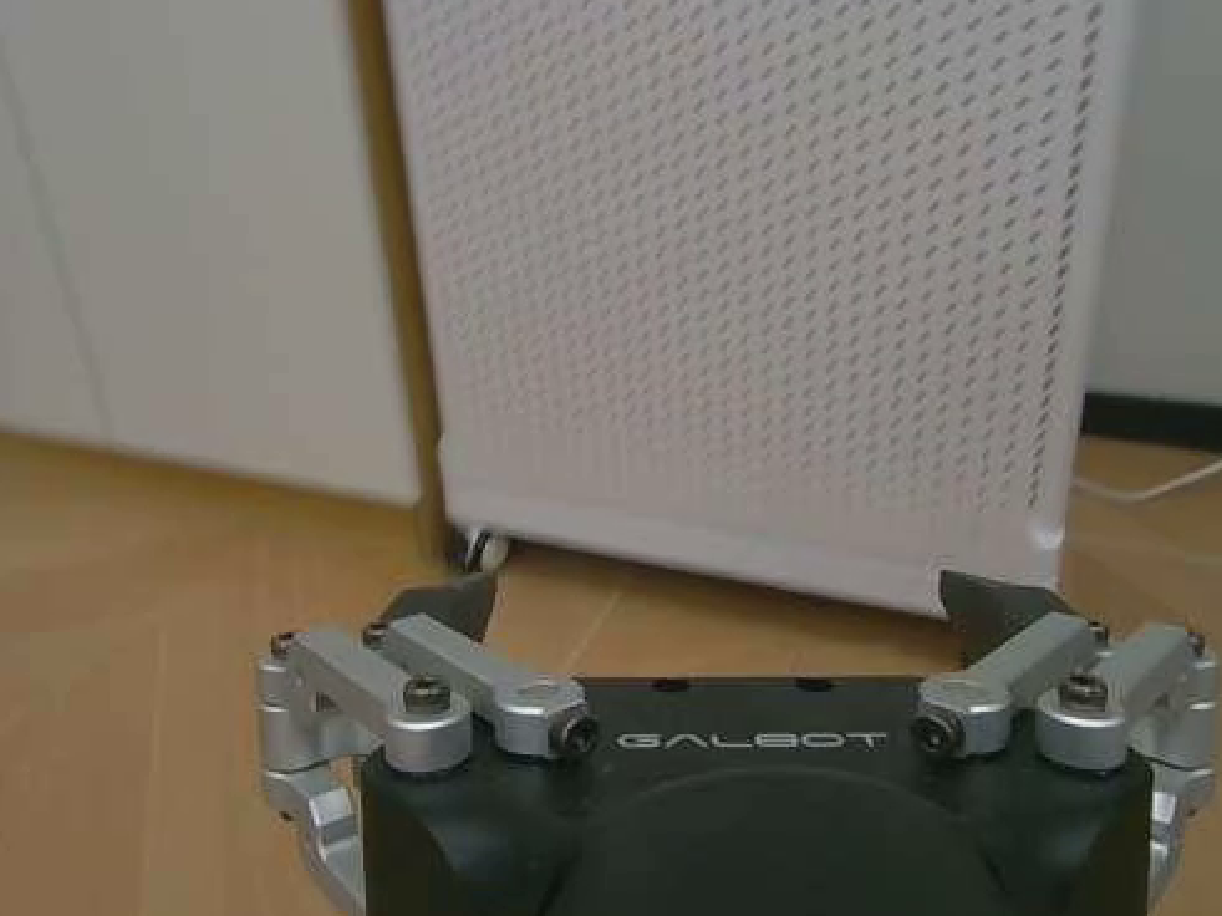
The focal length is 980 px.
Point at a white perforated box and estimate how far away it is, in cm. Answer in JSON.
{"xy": [757, 36], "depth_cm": 67.6}
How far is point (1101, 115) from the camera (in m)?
0.625
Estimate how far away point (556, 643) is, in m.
0.879
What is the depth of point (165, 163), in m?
0.900
